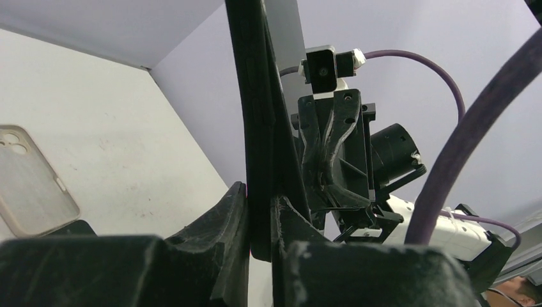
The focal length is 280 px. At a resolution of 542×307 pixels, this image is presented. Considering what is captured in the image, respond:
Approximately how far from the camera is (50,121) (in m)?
0.422

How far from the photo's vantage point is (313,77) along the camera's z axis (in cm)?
27.3

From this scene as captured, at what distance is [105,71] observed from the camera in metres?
0.629

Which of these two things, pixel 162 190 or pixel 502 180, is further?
pixel 502 180

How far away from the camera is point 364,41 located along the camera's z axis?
751mm

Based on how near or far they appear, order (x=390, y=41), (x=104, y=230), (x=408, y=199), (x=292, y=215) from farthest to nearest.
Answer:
(x=408, y=199) → (x=390, y=41) → (x=104, y=230) → (x=292, y=215)

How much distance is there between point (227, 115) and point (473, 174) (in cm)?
71.7

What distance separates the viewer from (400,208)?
36.4 centimetres

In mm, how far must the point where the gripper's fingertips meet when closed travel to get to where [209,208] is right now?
532

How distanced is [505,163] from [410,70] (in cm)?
35.8

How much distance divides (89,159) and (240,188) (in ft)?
1.378

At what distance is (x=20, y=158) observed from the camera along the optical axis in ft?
1.137

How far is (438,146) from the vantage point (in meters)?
0.751

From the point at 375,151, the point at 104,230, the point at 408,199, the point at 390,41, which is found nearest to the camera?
the point at 375,151

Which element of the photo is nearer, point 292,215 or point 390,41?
point 292,215

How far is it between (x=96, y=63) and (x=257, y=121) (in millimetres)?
678

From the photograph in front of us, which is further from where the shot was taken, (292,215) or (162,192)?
(162,192)

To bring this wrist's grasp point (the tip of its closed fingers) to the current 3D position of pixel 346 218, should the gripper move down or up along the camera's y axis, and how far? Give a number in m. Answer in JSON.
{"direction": "down", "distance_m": 0.056}

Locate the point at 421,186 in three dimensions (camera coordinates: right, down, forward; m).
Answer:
(0.431, 0.083, 0.779)

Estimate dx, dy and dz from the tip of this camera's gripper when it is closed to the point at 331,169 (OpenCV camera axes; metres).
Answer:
(0.041, -0.010, 0.009)

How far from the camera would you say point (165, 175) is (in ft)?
1.929

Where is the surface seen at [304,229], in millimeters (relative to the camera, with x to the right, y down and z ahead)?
(11, 22, 84)

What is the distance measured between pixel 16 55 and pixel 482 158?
105.0 cm

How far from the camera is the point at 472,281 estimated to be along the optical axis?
0.414 meters

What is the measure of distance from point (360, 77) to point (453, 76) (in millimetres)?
235

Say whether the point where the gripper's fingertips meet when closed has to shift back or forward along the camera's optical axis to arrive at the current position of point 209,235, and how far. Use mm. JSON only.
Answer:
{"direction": "back", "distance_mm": 71}

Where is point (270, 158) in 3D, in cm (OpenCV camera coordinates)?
(0.0, 0.0, 10.4)
